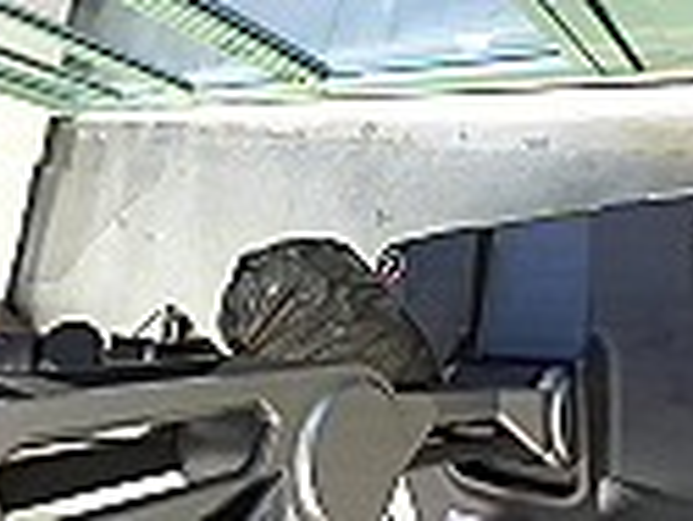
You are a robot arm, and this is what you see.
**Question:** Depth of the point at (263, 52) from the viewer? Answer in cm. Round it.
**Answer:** approximately 140 cm

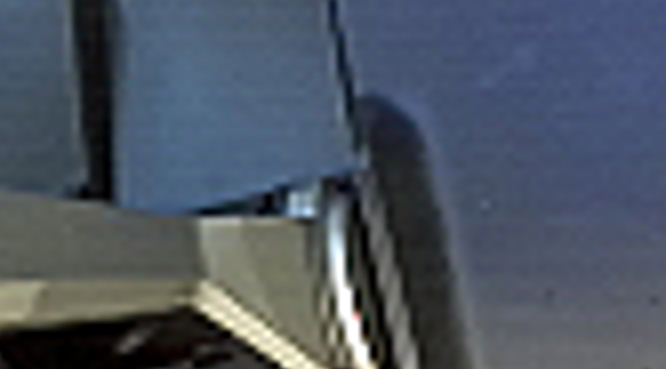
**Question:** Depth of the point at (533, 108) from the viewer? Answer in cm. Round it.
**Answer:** approximately 38 cm

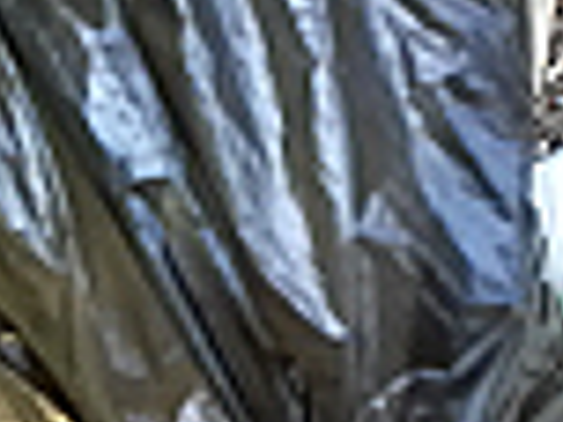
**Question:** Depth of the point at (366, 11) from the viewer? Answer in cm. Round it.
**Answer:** approximately 13 cm

